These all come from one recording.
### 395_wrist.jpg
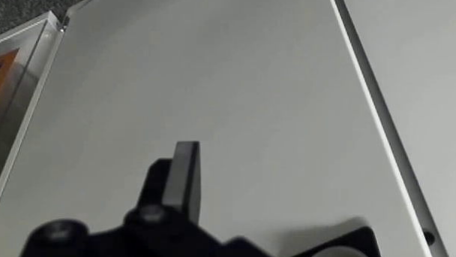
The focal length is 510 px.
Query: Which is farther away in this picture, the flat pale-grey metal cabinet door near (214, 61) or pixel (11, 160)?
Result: Pixel (11, 160).
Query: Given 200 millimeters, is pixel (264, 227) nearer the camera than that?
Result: No.
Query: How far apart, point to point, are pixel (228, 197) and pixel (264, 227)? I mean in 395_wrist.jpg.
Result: 65 millimeters.
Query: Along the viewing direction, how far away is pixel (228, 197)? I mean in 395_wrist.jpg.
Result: 542 millimeters.
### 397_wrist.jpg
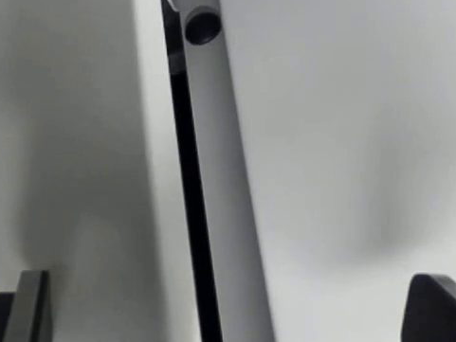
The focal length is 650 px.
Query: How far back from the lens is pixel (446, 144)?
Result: 218 millimeters.
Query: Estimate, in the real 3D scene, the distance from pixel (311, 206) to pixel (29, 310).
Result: 114 millimeters.
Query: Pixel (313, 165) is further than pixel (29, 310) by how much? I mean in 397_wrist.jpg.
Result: 94 millimeters.
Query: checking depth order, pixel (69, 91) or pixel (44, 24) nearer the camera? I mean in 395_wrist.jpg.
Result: Pixel (69, 91).
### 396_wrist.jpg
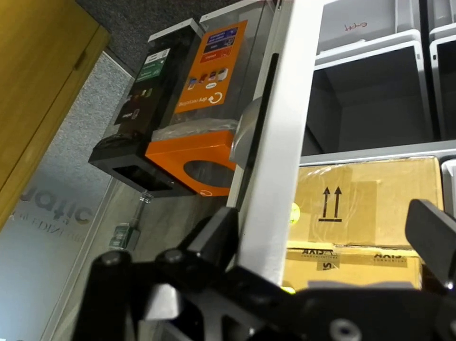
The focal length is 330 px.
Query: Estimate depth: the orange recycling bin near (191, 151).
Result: 971 millimeters.
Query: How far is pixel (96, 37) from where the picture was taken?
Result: 1533 millimeters.
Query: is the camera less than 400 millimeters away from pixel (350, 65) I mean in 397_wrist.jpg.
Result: Yes.
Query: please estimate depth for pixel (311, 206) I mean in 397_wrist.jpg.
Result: 223 millimeters.
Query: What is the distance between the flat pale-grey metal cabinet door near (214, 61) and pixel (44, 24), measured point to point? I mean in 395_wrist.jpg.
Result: 754 millimeters.
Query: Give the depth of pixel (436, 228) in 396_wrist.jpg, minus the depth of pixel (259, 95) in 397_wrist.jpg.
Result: -109 millimeters.
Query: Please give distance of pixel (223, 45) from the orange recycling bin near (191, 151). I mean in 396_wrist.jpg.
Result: 438 millimeters.
